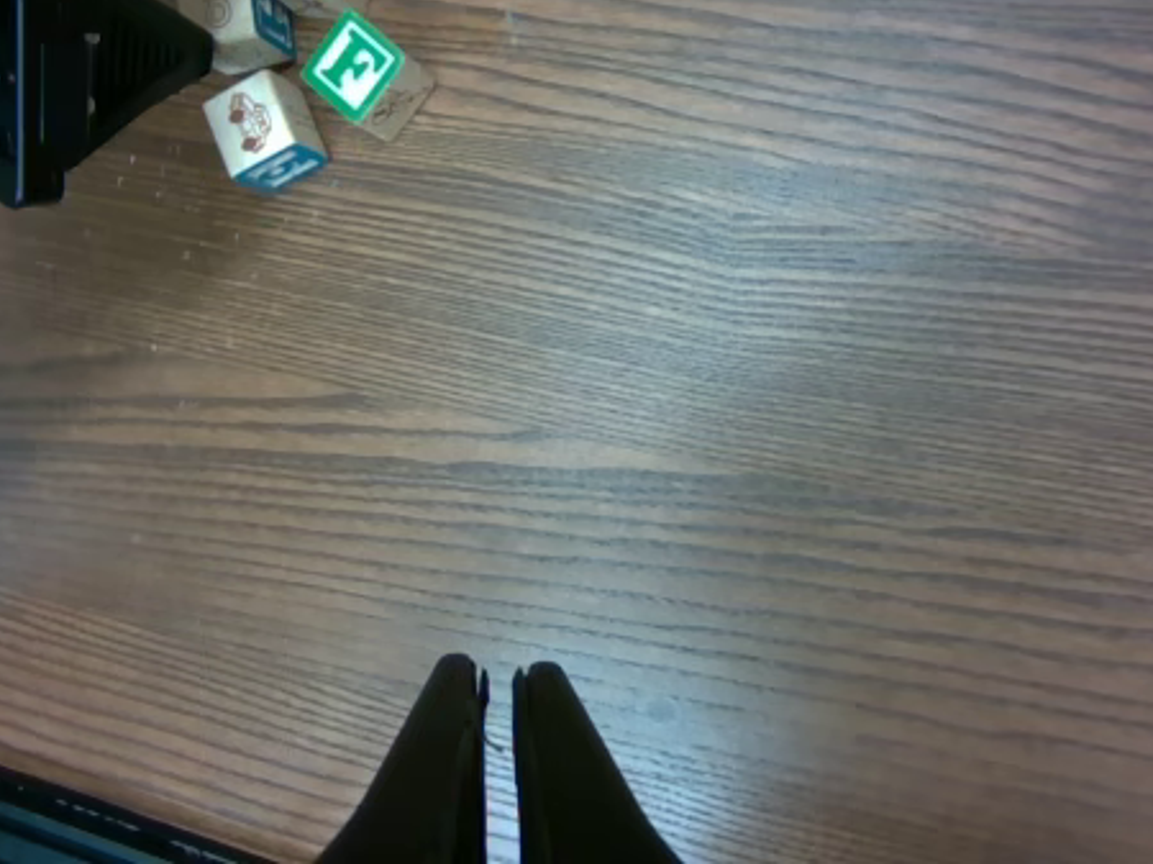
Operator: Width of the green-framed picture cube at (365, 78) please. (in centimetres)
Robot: Around 4.0 cm
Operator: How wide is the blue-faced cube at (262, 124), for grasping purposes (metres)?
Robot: Around 0.035 m
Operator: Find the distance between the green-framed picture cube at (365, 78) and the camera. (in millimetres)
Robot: Around 292 mm
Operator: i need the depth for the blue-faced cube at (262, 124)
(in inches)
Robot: Around 11.9 in
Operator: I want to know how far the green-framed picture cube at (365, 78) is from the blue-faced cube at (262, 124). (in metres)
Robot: Around 0.043 m
